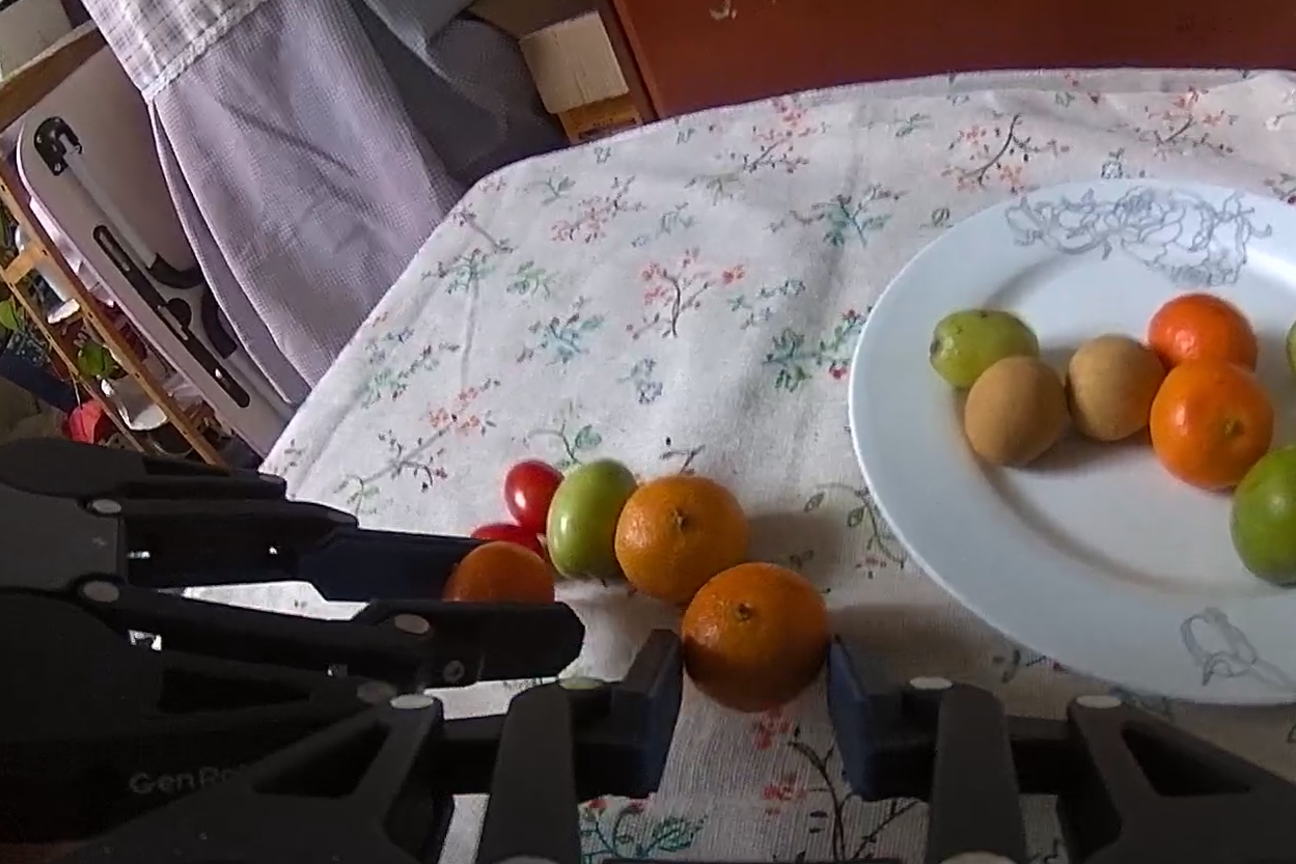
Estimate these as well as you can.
Q1. The orange fruit near (757, 630) is where the kiwi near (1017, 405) has to end up. Which way does it move, left or right?
A1. left

Q2. camera fixed. does the tangerine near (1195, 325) move left or right to get centred horizontally?
A2. left

Q3. Quick one: the orange fruit near (757, 630) wider than 0.6 inches?
A3. yes

Q4. To place the tangerine at the white plate near (1103, 564), would a person move it down or up in the picture?
A4. down

Q5. Without touching the camera, which way should the white plate near (1103, 564) be moved sideways so that it's centred horizontally in the frame?
A5. left

Q6. Is the orange fruit near (757, 630) down or up from the tangerine as it appears in the image?
A6. down

